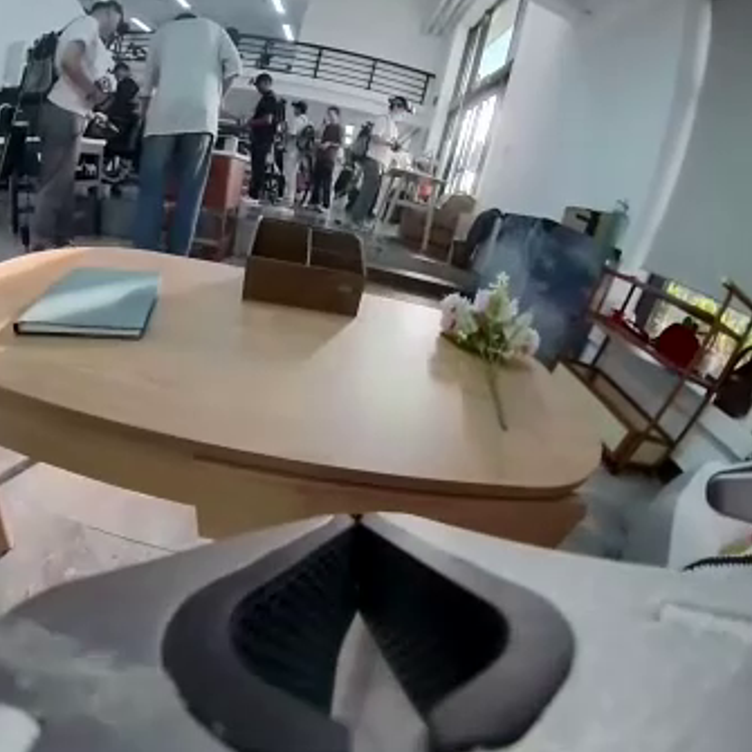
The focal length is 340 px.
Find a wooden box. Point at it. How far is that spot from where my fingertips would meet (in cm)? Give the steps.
Where the fingertips would meet: at (368, 499), depth ≈ 11.0 cm
Wooden box: at (295, 281), depth ≈ 51.2 cm
Forward = object depth - fingertip depth = 51.2 - 11.0 = 40.2 cm
Right of the fingertips ≈ -8.4 cm
Down from the fingertips ≈ -14.9 cm
Total distance = sqrt(forward^2 + right^2 + down^2) = sqrt(40.2^2 + (-8.4)^2 + (-14.9)^2) = 43.7 cm
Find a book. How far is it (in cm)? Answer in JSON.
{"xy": [90, 304], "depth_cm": 35.6}
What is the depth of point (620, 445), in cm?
101.2
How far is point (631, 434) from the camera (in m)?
0.982
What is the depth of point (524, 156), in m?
2.424
